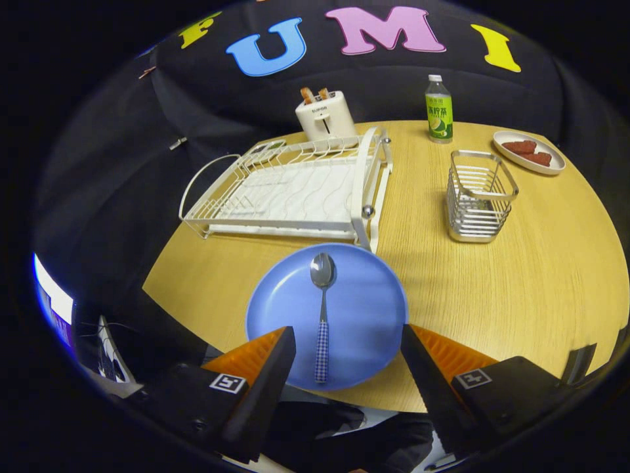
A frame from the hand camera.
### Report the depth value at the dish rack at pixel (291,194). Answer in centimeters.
The depth of the dish rack at pixel (291,194) is 42.0 centimetres.

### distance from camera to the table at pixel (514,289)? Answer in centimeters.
The distance from the camera to the table at pixel (514,289) is 15.7 centimetres.

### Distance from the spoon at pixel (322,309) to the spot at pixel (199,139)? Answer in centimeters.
The estimated distance from the spoon at pixel (322,309) to the spot at pixel (199,139) is 102.0 centimetres.

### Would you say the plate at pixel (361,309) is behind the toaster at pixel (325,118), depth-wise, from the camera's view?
No.

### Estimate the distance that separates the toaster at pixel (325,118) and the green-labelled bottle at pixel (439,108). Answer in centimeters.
The distance from the toaster at pixel (325,118) to the green-labelled bottle at pixel (439,108) is 25.2 centimetres.

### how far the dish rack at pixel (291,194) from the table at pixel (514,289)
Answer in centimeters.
The direct distance between the dish rack at pixel (291,194) and the table at pixel (514,289) works out to 41.1 centimetres.

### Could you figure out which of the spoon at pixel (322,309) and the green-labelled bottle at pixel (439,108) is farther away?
As for the spoon at pixel (322,309) and the green-labelled bottle at pixel (439,108), the farther away is the green-labelled bottle.

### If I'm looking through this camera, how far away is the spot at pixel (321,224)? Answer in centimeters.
The depth at the spot at pixel (321,224) is 23.5 centimetres.

